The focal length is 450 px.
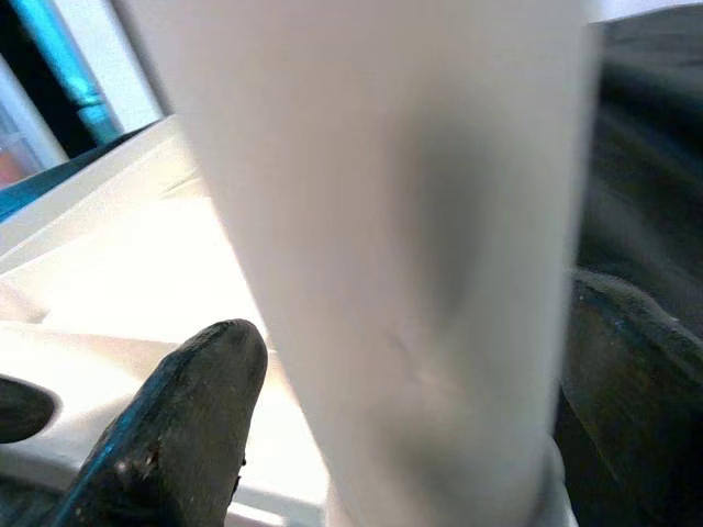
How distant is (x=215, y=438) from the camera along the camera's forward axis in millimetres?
76

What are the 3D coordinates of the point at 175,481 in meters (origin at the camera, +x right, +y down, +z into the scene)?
(-0.025, 0.031, 0.062)

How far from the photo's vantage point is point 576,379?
0.083 meters

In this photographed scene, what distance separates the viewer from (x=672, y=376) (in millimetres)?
65

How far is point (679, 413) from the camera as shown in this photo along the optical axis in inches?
2.44

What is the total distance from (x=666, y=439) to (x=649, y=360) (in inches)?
0.44

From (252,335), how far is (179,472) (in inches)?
1.36

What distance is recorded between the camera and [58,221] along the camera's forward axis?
27.7cm

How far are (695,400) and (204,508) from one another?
0.241 ft

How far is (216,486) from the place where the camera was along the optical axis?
76mm

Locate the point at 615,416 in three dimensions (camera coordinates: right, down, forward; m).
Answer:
(0.044, 0.026, 0.074)

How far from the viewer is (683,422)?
0.201ft

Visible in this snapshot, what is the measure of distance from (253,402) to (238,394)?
0.011 m

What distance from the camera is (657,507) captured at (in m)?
0.065

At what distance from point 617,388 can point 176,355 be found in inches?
2.90

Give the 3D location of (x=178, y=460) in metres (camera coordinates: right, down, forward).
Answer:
(-0.025, 0.029, 0.063)

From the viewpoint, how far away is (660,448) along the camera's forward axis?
0.212ft
